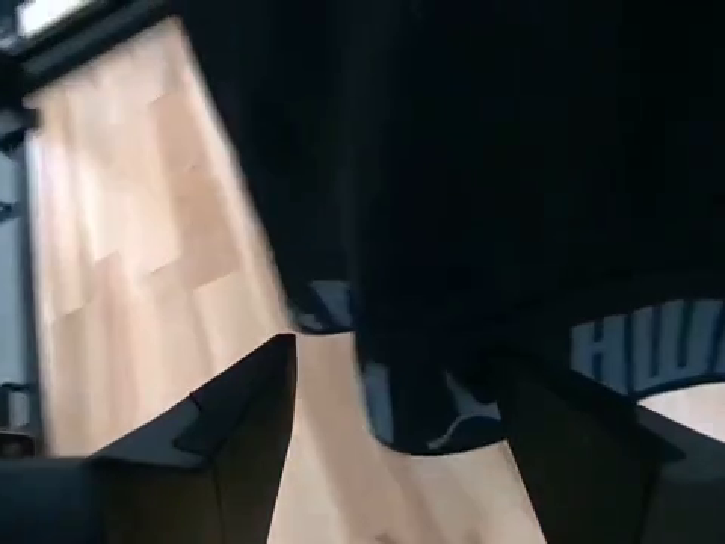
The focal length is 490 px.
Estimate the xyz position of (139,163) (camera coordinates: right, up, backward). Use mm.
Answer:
(-208, 101, -449)

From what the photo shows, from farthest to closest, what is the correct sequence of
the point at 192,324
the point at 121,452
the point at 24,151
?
the point at 24,151, the point at 192,324, the point at 121,452

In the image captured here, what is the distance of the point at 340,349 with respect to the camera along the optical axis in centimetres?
32.3

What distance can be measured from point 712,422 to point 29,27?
0.765 m

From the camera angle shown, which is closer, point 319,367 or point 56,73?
point 319,367

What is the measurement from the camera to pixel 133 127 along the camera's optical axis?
472 mm

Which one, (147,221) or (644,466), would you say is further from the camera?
(147,221)

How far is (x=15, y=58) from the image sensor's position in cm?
54.1

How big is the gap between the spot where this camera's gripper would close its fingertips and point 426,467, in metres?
0.198

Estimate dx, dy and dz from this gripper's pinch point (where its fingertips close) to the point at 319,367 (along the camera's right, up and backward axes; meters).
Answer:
(-0.037, -0.044, -0.213)

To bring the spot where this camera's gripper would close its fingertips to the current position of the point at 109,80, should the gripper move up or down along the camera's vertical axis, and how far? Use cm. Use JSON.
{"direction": "up", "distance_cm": 22.4}

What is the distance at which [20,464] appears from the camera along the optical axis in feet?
0.112

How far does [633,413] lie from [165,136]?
467mm

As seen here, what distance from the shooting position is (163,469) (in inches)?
1.78

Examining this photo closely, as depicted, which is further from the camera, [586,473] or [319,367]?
[319,367]

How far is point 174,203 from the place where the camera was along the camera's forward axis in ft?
1.364

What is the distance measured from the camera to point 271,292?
354 millimetres

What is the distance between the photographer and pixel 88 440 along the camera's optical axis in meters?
0.349

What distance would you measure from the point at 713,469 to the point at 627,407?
1.8 cm

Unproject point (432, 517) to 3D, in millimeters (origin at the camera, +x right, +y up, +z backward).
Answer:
(39, -137, -270)

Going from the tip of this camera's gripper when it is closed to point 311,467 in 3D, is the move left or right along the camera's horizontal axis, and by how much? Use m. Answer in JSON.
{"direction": "left", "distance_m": 0.039}

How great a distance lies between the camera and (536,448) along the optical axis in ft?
0.283

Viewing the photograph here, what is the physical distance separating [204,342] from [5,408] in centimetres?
15.4

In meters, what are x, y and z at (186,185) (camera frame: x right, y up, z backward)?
(-0.153, 0.076, -0.421)

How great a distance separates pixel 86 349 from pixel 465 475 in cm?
30.6

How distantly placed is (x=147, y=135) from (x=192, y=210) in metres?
0.117

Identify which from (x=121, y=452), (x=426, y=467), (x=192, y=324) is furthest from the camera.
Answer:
(x=192, y=324)
